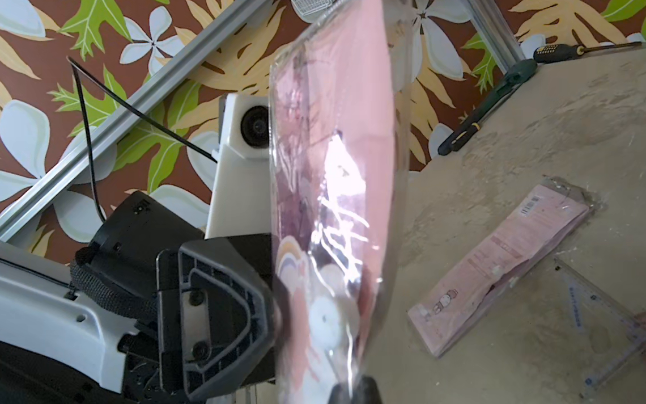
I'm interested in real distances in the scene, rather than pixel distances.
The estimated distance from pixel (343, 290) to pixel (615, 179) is 40.3 centimeters.
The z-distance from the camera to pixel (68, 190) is 62.9 centimeters.
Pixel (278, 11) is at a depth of 64.8 centimeters.
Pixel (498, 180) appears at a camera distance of 51.7 centimeters.
